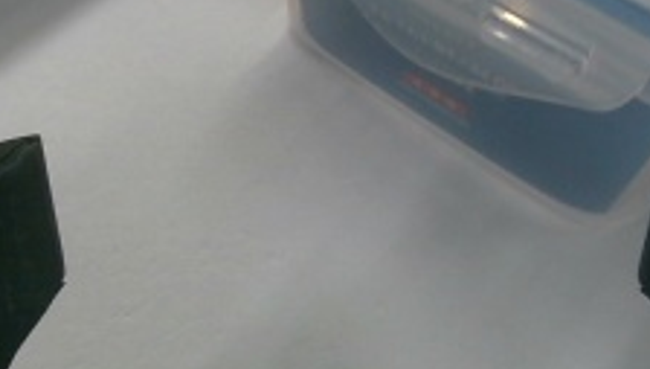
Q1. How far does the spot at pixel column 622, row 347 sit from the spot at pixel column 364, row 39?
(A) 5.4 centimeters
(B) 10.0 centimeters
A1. B

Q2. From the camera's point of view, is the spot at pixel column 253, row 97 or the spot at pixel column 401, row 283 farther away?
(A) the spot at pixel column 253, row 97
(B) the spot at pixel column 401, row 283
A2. A

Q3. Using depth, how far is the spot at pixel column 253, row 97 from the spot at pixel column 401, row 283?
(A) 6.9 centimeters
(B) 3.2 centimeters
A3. A

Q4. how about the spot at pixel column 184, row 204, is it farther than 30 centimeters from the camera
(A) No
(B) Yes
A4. A

